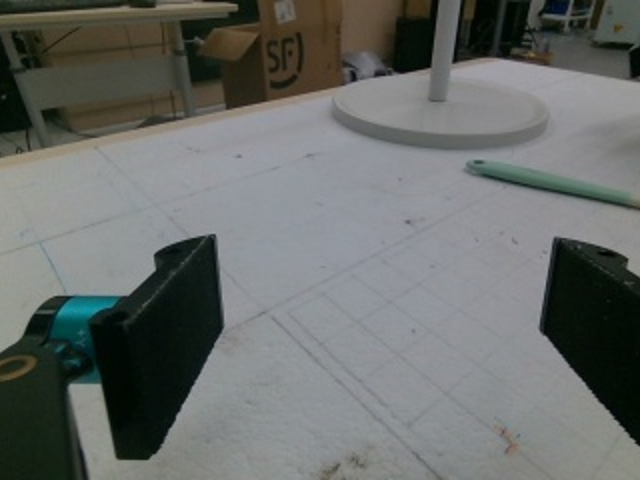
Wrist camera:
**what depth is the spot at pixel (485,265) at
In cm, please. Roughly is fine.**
Maybe 22 cm.

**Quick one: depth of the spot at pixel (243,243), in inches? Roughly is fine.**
Approximately 10 in.

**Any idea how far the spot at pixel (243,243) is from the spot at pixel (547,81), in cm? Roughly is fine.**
51 cm

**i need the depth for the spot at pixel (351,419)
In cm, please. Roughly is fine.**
Approximately 15 cm.

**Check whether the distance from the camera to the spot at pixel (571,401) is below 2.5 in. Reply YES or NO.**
NO

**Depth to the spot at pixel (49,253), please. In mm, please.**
Approximately 237 mm.

